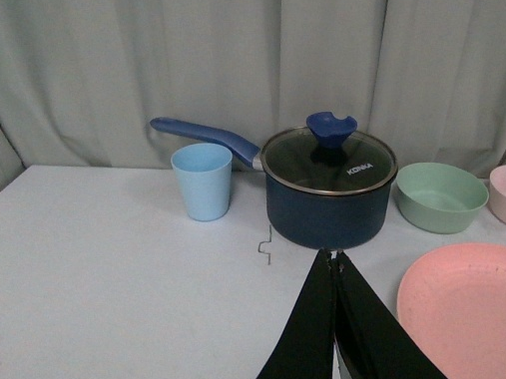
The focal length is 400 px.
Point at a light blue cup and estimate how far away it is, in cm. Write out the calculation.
Position in the image: (202, 189)
Opposite edges: (196, 144), (220, 217)
Size in the image = √((220 - 196)² + (217 - 144)²) = 77 px
Real size ≈ 10.4 cm
Depth = focal length · real size / size in the image = 400 · 10.4 / 77 = 54.0 cm
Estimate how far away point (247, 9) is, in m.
0.484
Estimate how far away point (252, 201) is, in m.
0.575
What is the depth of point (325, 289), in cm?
8.2
